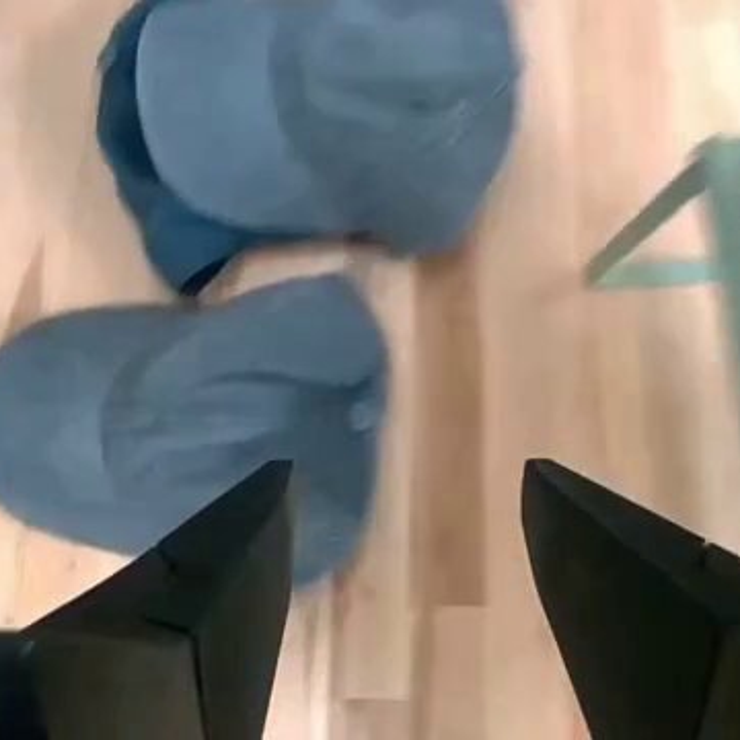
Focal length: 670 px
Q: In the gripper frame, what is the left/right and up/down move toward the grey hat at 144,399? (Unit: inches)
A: 4.7 inches to the left and 3.1 inches down.
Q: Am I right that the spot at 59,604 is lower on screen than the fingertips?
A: Yes.
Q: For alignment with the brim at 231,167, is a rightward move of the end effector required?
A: No.
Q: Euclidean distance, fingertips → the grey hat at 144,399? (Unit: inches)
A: Roughly 10.4 inches.
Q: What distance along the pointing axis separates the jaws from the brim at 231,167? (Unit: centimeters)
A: Roughly 30.9 centimeters.
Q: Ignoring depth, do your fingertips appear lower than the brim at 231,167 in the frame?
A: Yes.
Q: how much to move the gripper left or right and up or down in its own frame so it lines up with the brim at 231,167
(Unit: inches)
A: 3.3 inches to the left and 1.2 inches up.
